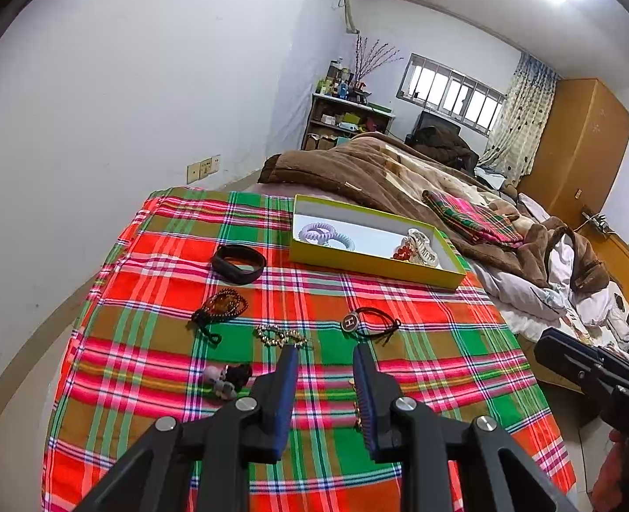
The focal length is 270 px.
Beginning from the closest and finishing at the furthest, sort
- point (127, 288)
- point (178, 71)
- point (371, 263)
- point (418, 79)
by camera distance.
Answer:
point (127, 288)
point (371, 263)
point (178, 71)
point (418, 79)

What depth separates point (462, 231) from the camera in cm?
73.0

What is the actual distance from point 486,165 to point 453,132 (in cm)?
47.5

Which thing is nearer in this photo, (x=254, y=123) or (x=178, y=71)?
(x=178, y=71)

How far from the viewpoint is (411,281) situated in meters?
0.38

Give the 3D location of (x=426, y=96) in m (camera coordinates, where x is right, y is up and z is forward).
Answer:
(1.096, 1.648, 2.221)

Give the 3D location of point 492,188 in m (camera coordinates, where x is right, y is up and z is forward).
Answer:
(1.658, 0.684, 2.092)

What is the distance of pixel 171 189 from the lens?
1.449 feet

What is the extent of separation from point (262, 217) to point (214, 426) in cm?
39.0

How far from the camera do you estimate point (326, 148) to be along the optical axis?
2.36 metres

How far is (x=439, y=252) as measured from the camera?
0.46 metres

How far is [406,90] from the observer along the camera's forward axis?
224.7 centimetres

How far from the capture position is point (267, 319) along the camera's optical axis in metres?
0.27

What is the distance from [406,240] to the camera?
0.42m

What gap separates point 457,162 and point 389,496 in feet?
8.36

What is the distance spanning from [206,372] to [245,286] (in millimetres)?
121

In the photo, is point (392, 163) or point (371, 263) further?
point (392, 163)
